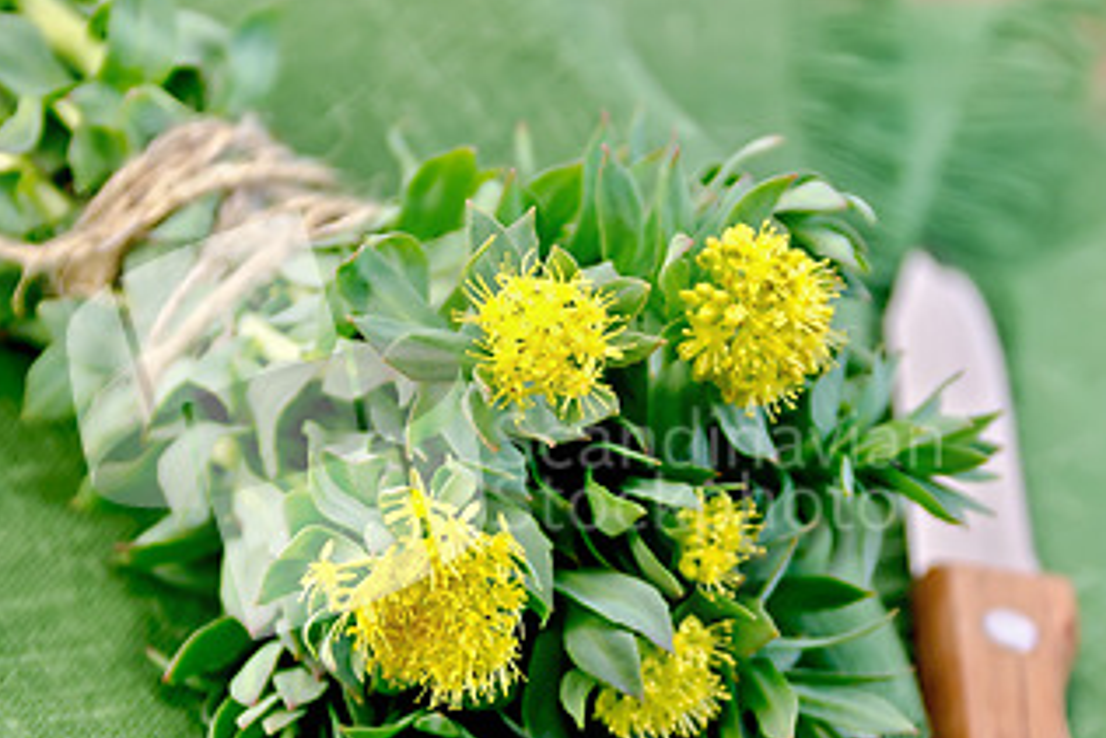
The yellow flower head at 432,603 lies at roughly 35.1 cm from the camera.
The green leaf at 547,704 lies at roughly 37.2 cm from the camera.
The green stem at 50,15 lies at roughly 40.9 cm from the camera.
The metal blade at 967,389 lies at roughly 46.9 cm from the camera.
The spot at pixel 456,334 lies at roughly 35.7 cm from the camera.
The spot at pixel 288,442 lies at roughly 37.9 cm from the camera.
